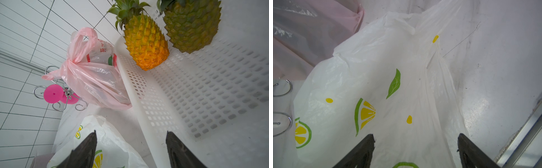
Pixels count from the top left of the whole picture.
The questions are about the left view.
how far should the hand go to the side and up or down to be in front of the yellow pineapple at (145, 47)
Right 33 millimeters, up 59 millimeters.
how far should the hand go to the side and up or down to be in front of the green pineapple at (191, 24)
Right 110 millimeters, up 101 millimeters.
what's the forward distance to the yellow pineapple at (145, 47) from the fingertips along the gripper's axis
176 millimeters.
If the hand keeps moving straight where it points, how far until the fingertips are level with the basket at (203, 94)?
111 millimeters.
